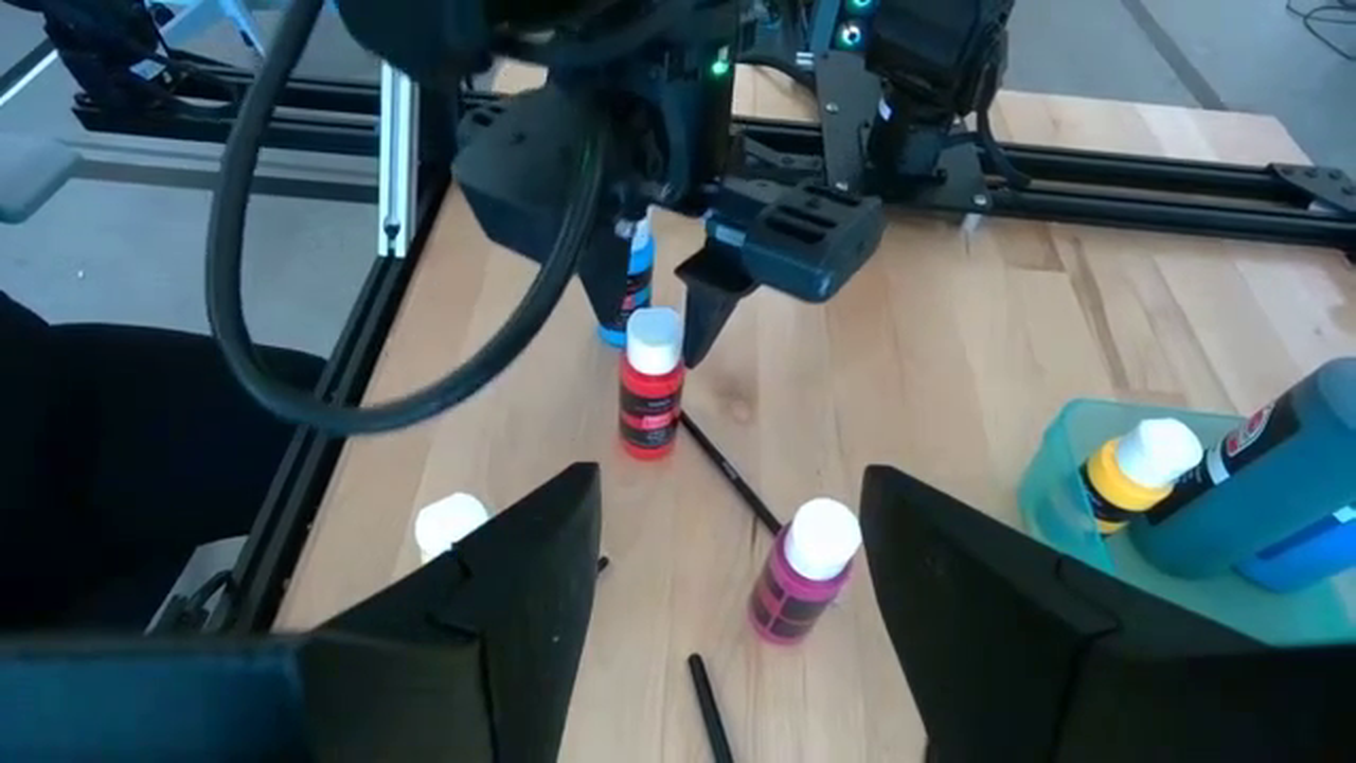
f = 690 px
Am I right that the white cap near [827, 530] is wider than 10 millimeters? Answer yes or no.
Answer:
Yes
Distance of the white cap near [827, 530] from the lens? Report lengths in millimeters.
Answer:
Around 268 millimeters
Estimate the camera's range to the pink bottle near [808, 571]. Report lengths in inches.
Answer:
Around 10.7 inches
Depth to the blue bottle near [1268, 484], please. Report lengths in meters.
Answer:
Around 0.308 meters
